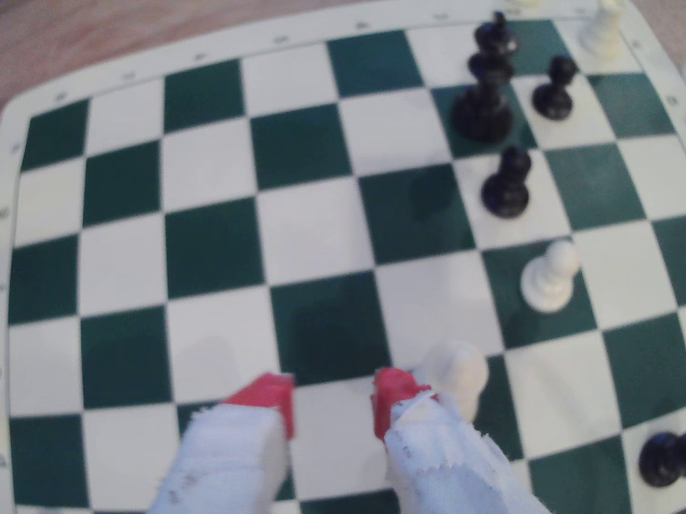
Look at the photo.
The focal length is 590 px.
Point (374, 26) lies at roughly 9.8 inches from the camera.
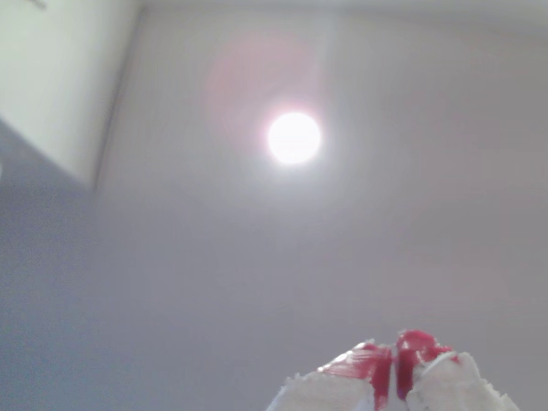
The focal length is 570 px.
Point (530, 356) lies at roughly 25.4 inches from the camera.
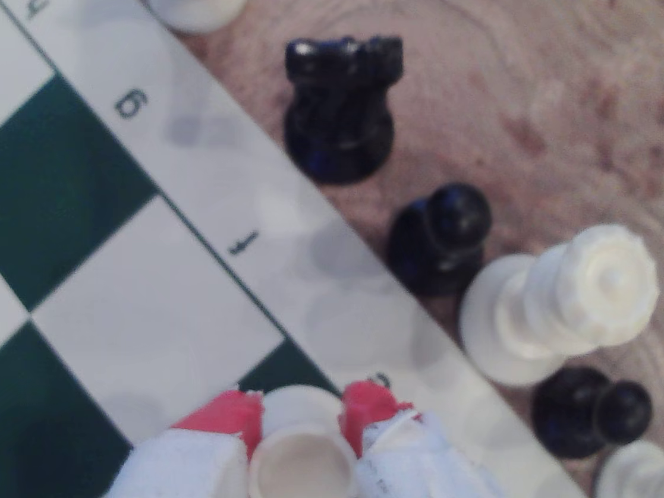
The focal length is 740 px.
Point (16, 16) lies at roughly 5.9 inches from the camera.
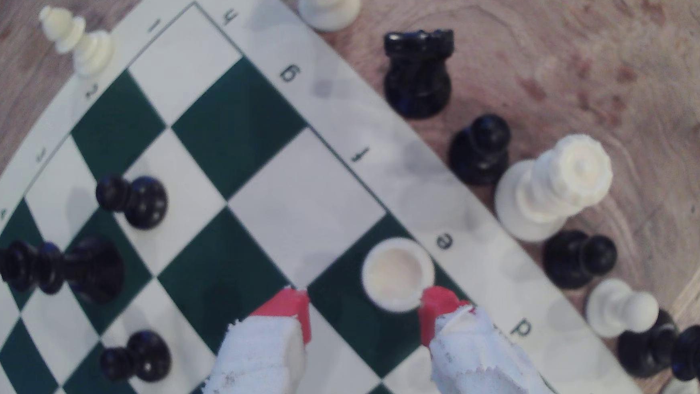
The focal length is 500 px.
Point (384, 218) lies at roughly 6.0 inches from the camera.
